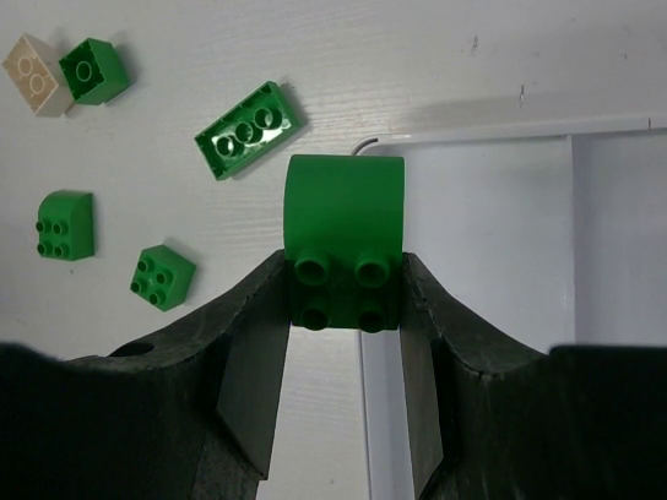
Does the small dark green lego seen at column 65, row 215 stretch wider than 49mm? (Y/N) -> N
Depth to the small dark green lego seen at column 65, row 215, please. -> 334mm
